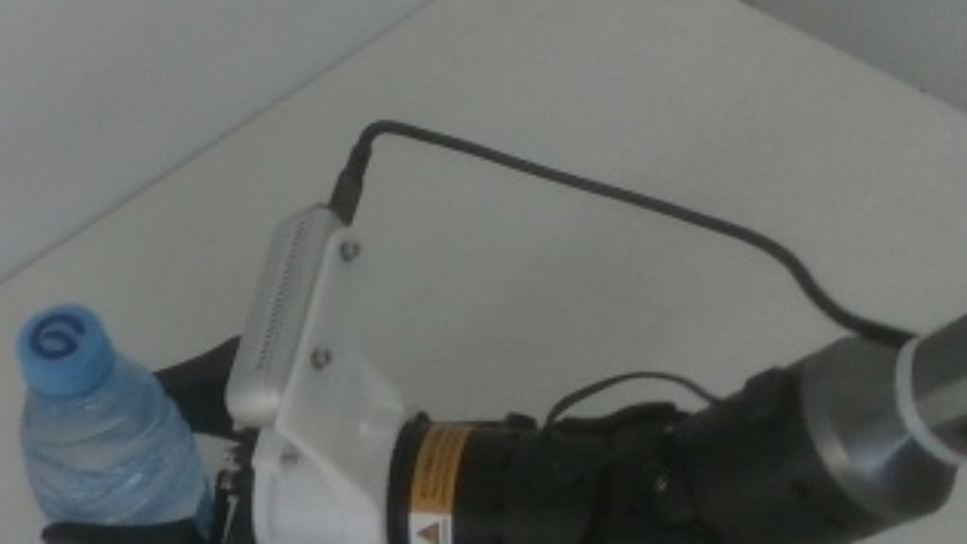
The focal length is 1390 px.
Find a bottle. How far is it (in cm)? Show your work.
Position in the image: (105, 434)
Edge pixels: (24, 424), (180, 415)
Apparent size = √((180 - 24)² + (424 - 415)²) = 156 px
True size ≈ 5.6 cm
Depth = focal length × true size / apparent size = 1390 × 5.6 / 156 = 49.9 cm
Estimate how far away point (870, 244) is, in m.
0.721
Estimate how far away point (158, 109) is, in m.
0.734
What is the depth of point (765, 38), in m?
0.830
